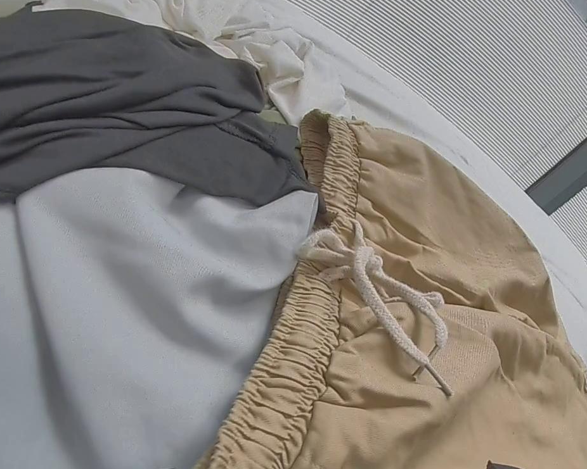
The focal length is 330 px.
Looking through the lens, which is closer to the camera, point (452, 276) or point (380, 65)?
point (452, 276)

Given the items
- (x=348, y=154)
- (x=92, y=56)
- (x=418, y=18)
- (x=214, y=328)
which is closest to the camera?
(x=214, y=328)

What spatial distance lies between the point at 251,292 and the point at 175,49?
0.587 feet

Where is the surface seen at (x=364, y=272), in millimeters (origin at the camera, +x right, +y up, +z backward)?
(36, -19, -163)

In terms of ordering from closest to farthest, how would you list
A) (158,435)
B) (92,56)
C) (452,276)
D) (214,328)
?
(158,435), (214,328), (92,56), (452,276)

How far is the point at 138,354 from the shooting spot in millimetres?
108

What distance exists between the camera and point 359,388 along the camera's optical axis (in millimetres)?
124

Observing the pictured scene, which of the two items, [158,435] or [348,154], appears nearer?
[158,435]

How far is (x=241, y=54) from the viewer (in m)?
0.29

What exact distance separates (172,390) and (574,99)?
5.201ft

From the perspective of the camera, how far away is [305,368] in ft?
0.42

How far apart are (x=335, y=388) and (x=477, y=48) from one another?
4.312ft

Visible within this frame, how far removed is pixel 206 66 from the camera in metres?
0.21

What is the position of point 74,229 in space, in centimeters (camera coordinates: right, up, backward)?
(-8.4, 0.5, -11.6)

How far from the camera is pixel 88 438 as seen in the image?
8.3 centimetres

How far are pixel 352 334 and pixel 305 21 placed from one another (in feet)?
3.04

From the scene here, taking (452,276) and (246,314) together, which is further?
(452,276)

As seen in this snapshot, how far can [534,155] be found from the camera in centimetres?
118.4

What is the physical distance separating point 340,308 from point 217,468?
0.316 ft

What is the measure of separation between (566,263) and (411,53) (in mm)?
854

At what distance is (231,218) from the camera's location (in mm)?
167

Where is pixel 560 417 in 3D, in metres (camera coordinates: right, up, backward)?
(0.296, -0.188, -0.252)

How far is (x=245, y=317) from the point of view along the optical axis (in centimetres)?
15.1
